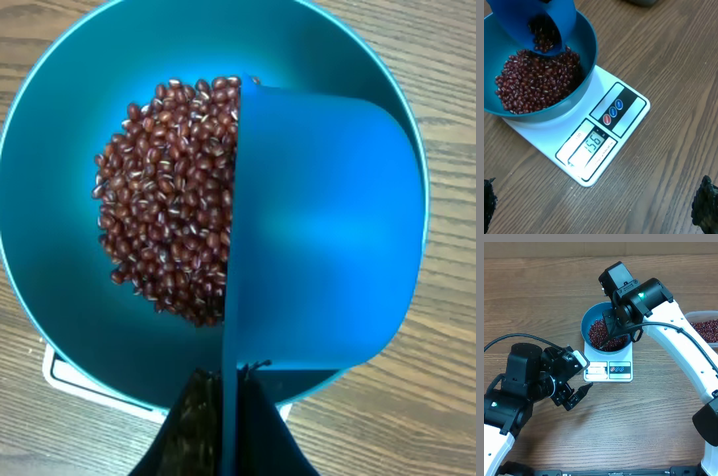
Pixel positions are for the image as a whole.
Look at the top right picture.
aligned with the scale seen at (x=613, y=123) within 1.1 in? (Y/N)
N.
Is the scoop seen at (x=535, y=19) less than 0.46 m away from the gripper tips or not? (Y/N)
Y.
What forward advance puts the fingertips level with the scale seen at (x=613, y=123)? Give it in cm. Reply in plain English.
Only counting the approach direction, the scale seen at (x=613, y=123) is forward of the fingertip plane by 18.7 cm.
